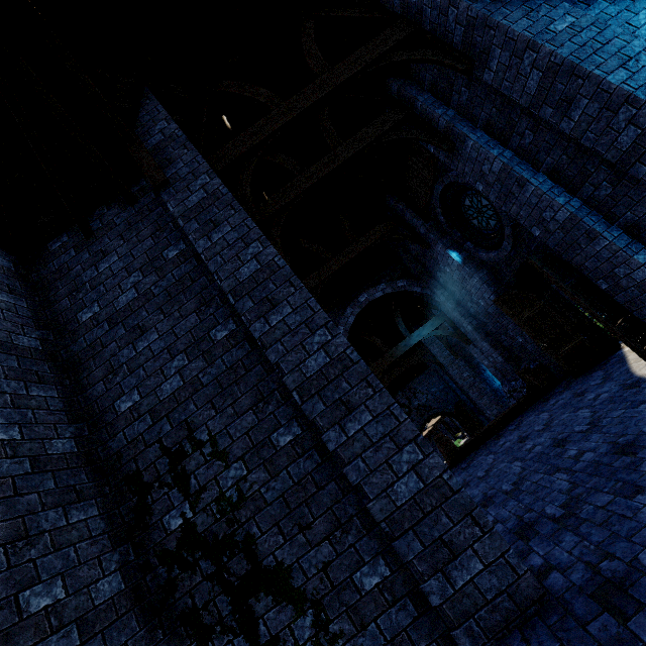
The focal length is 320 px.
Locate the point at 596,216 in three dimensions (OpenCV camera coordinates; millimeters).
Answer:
(4530, -1767, 5359)

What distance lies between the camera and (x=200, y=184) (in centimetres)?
463

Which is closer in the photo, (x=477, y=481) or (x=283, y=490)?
(x=283, y=490)

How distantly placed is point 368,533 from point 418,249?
34.7ft

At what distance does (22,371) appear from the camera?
385 centimetres

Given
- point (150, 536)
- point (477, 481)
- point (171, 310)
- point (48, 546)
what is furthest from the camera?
point (477, 481)

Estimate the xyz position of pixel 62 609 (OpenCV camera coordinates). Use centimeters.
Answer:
(-217, 238, 269)

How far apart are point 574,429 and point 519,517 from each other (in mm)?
2143

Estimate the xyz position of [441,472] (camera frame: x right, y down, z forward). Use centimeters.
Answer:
(110, 139, 299)

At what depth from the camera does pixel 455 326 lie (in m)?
13.0

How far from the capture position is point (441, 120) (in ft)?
21.6

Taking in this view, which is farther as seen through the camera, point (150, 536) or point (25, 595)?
point (150, 536)

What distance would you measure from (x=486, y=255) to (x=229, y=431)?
8.01 m

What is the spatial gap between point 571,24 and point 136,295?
22.7 ft

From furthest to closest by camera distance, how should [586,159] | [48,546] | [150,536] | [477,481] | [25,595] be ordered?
[477,481] → [586,159] → [150,536] → [48,546] → [25,595]

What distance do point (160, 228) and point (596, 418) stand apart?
7.32 m

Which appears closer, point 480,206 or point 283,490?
point 283,490

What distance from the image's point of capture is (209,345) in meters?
4.15

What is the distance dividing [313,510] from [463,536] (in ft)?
4.71

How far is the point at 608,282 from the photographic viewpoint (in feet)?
18.7

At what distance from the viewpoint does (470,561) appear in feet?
9.03

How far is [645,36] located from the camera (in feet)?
14.3

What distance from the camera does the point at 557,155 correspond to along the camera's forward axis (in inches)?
210
